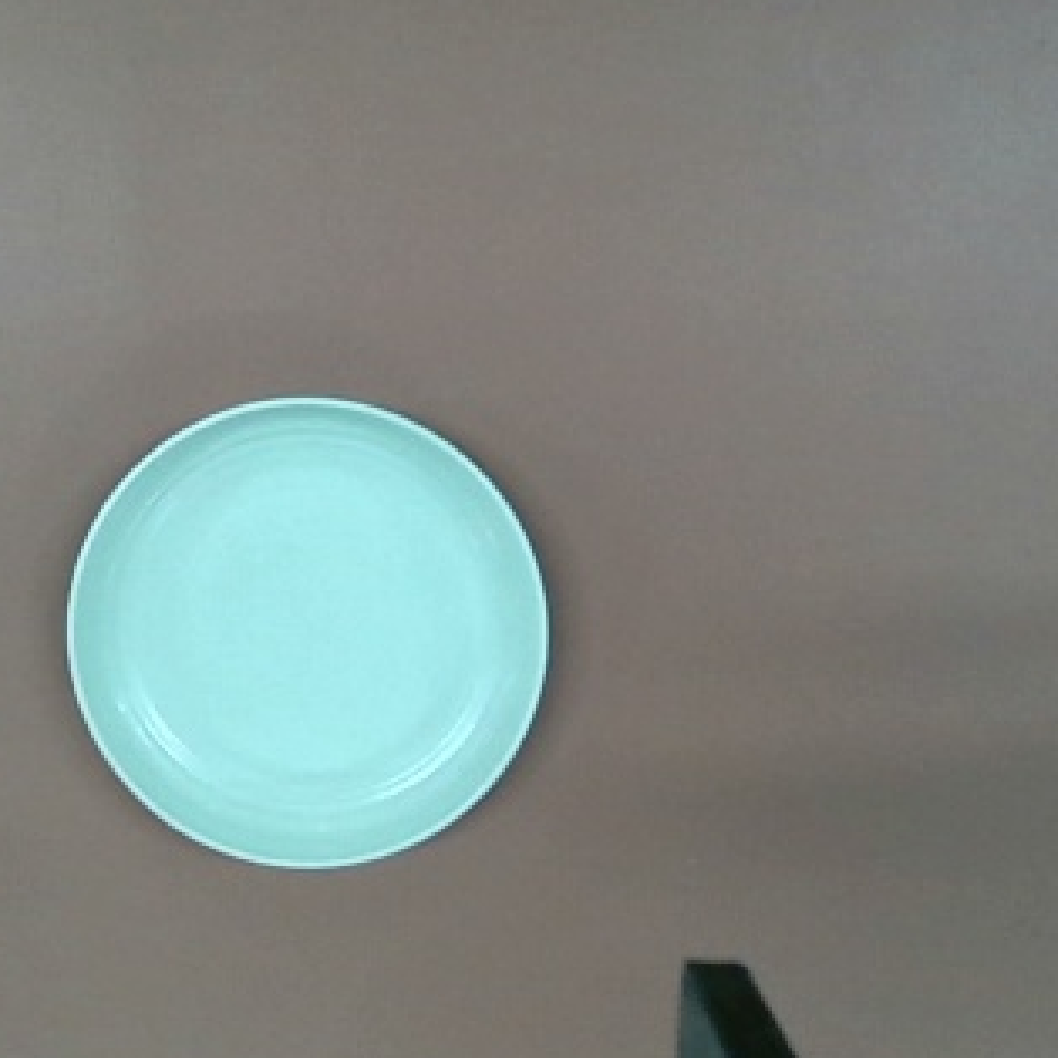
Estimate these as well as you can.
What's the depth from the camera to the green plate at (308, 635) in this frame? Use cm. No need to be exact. Estimated at 56 centimeters.
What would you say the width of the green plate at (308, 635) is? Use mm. 199 millimeters
